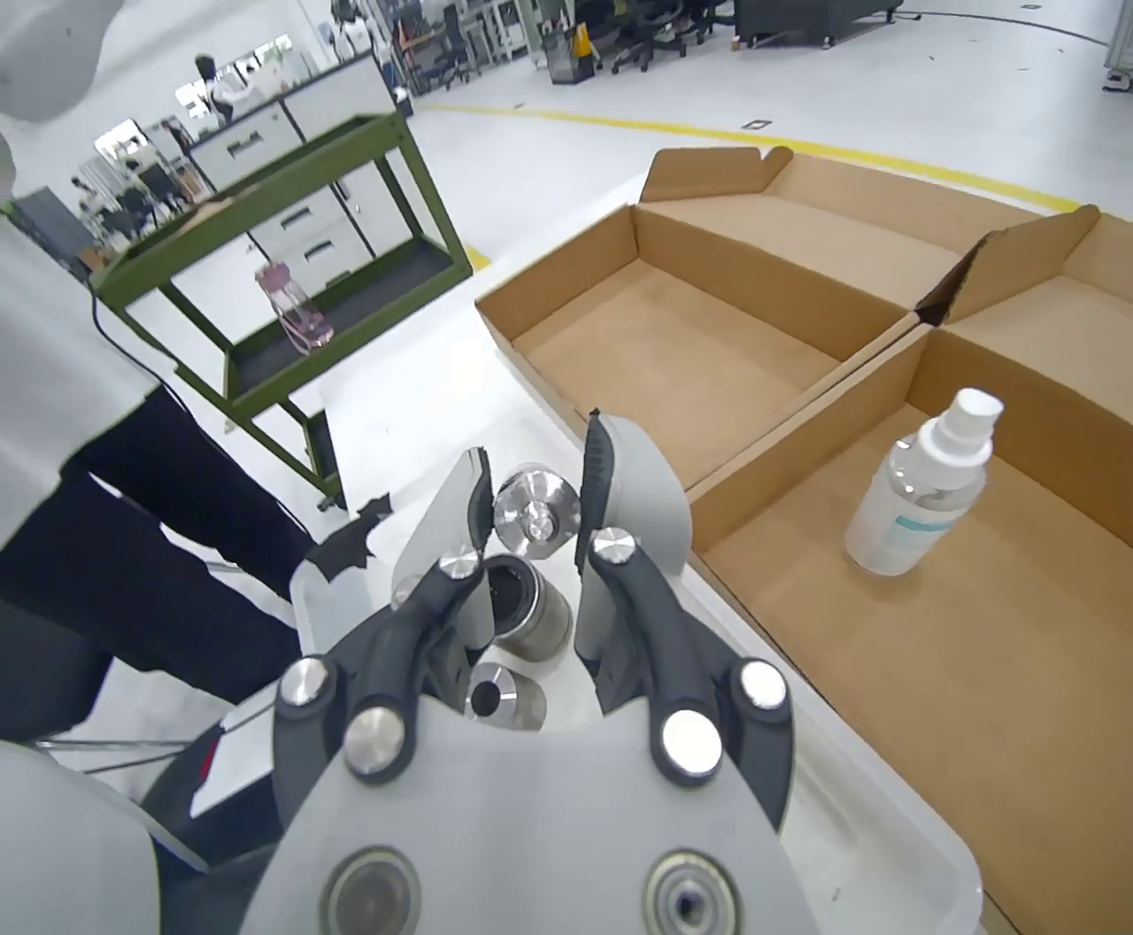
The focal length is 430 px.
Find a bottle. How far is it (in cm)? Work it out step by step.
Pixel: (930, 478)
Edge pixels: (888, 455), (968, 508)
Size in the image = √((968 − 888)² + (508 − 455)²) = 96 px
Real size ≈ 3.8 cm
Distance from the camera = focal length × real size / size in the image = 430 × 3.8 / 96 = 17.0 cm
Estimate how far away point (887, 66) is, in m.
2.01
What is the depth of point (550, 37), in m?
3.79
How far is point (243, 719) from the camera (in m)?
0.59
